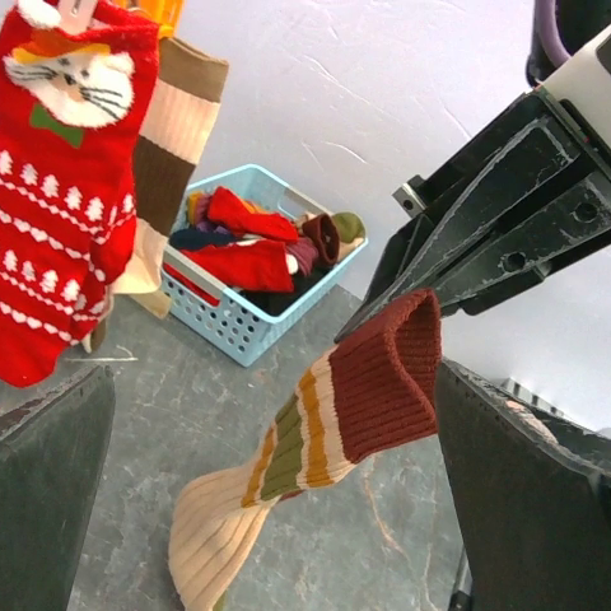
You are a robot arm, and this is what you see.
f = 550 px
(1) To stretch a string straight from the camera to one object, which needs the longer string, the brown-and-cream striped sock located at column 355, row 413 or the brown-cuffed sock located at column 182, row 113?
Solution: The brown-cuffed sock.
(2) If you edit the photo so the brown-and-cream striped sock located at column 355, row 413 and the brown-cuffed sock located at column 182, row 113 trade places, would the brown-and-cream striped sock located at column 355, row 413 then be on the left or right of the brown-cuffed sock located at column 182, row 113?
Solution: Left.
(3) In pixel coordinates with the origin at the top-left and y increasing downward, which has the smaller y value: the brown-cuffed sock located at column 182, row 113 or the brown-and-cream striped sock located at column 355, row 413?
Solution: The brown-cuffed sock.
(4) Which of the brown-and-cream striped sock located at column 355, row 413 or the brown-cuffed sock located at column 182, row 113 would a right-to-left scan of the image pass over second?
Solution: The brown-cuffed sock.
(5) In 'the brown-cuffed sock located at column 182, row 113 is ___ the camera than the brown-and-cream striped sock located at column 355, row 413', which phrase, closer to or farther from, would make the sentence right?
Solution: Farther from.
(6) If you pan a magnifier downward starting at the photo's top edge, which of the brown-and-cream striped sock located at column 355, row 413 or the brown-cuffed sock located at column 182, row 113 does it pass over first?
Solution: The brown-cuffed sock.
